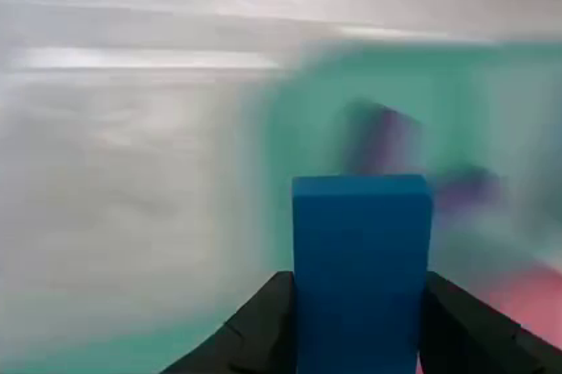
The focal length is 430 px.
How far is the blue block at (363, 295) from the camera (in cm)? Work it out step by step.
Actual size ≈ 2.7 cm
Edge pixels: (297, 295), (421, 295)
Size in pixels = 421 - 297 = 124 px
Depth = focal length · actual size / size in pixels = 430 · 2.7 / 124 = 9.4 cm
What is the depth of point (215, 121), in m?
0.21
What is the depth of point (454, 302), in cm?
8.3
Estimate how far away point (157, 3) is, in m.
0.18
